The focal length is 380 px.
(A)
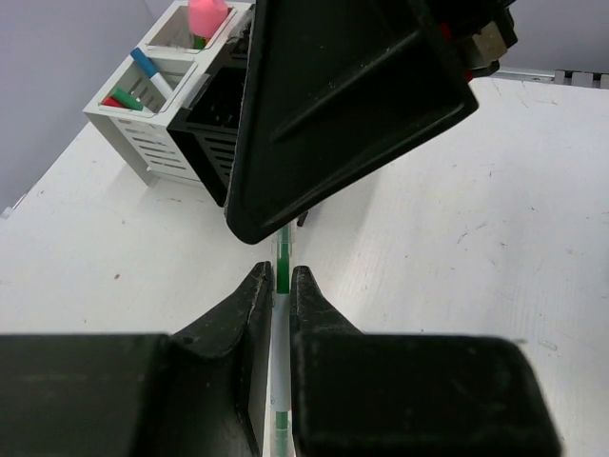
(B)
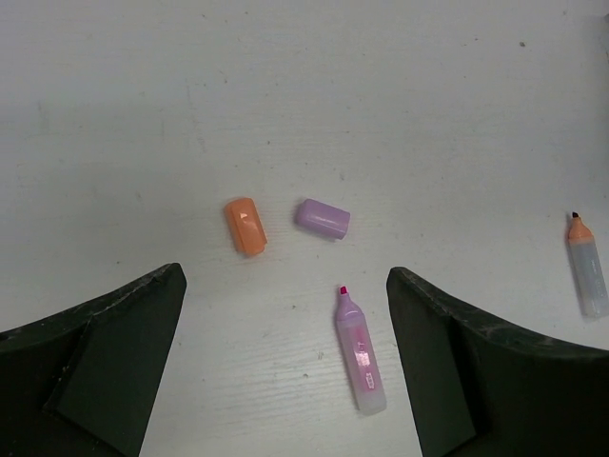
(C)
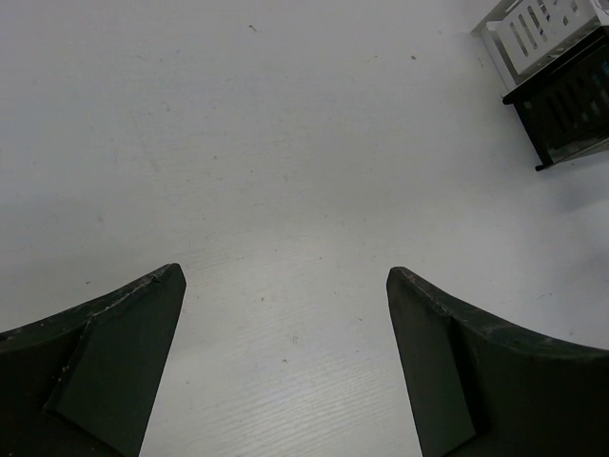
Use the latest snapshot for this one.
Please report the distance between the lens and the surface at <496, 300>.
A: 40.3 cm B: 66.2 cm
A
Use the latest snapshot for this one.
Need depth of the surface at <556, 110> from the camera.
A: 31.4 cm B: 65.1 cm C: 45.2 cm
C
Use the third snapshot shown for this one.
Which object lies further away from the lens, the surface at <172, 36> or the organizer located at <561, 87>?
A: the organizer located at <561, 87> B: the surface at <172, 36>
A
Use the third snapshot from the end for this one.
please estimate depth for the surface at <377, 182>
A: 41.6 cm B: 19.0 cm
A
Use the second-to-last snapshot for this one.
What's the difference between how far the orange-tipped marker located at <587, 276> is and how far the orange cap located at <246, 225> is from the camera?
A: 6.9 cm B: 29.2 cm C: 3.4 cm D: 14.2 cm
A
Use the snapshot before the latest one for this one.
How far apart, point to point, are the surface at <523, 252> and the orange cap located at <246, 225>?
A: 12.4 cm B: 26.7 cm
B
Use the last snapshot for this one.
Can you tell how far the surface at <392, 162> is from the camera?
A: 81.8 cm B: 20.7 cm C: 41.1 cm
C
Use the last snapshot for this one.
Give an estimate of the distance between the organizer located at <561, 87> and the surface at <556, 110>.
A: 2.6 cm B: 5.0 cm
A
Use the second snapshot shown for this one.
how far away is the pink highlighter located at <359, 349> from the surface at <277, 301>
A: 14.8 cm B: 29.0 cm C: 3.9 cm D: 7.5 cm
D
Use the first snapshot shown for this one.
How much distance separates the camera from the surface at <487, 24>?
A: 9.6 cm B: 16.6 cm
A
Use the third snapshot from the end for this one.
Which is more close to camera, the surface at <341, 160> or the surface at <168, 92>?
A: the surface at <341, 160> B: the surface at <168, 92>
A
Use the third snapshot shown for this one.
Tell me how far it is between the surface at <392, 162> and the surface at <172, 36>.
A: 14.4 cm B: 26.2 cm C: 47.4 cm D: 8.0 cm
B
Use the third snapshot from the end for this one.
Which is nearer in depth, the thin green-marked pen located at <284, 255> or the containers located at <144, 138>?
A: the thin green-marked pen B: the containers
A
